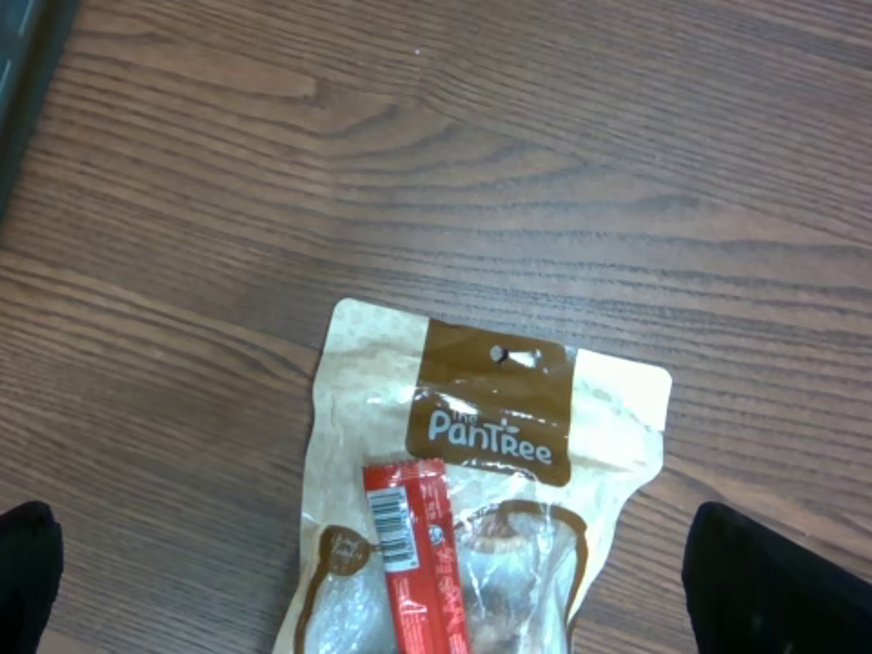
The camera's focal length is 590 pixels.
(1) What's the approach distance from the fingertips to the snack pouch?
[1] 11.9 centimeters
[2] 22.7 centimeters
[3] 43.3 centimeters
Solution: 1
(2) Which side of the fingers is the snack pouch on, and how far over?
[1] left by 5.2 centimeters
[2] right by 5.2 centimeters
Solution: 2
